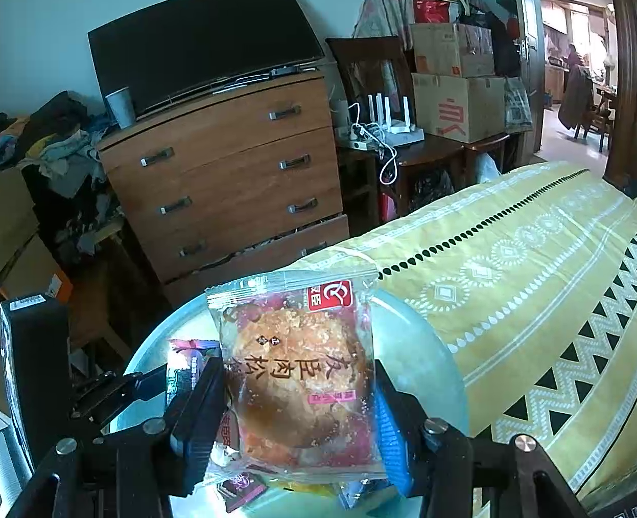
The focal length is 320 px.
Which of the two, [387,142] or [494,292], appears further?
[387,142]

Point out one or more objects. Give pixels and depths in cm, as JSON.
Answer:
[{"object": "yellow patterned cover", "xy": [552, 273], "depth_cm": 47.3}, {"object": "golden meat-floss cake", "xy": [297, 381], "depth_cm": 10.1}]

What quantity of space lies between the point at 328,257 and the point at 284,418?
480mm

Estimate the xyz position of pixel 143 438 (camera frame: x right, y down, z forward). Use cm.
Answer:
(-4.5, 4.6, 6.2)

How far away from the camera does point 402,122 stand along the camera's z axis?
49.98 inches

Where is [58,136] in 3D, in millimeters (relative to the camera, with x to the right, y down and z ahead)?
(-881, -457, 744)

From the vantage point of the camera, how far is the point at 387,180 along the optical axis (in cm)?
121.1

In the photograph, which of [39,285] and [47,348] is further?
[39,285]

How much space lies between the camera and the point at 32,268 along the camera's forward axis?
0.567 m

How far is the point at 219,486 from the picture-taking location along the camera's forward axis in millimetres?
262

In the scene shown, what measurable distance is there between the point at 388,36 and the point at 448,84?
407 millimetres

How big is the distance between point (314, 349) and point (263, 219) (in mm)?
1024

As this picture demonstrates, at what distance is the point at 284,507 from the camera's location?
10.13 inches

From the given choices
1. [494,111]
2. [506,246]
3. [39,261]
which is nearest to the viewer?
[506,246]

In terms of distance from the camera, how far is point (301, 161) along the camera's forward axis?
3.427ft

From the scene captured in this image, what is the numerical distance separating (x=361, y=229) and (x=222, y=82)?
90.6 centimetres

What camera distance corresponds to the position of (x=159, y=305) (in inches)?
41.32

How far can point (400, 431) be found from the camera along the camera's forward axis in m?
0.075
